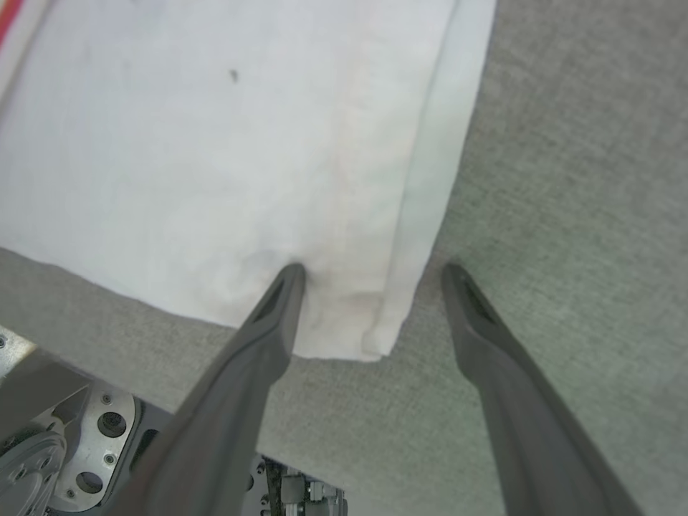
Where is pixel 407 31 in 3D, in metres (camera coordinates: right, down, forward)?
(0.016, -0.058, 0.087)

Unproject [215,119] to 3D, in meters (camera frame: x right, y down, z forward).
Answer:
(-0.039, -0.042, 0.107)

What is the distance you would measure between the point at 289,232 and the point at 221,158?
0.101ft

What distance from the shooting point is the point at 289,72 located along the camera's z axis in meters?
0.099

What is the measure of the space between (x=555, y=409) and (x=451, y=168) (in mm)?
64

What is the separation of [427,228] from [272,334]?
2.08 inches

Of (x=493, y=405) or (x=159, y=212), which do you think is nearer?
(x=493, y=405)

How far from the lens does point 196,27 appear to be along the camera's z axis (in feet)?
0.332

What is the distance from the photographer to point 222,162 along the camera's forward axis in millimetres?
110

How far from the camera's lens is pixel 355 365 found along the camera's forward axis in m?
0.122

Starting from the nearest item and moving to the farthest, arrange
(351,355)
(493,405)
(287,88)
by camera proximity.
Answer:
(493,405) < (287,88) < (351,355)

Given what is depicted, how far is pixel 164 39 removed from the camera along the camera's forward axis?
0.343 ft

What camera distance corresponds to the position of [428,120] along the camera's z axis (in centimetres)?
9.2

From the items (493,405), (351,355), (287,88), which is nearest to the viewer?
(493,405)

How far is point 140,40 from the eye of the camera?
0.105 metres

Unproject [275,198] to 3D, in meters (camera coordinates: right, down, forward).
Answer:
(-0.021, -0.018, 0.108)

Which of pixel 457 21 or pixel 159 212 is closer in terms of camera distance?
pixel 457 21

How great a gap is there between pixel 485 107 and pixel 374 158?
32 millimetres

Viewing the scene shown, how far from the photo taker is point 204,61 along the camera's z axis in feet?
0.341

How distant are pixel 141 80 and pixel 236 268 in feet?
0.213

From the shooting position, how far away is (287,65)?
3.88 inches

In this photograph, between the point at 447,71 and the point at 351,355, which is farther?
the point at 351,355
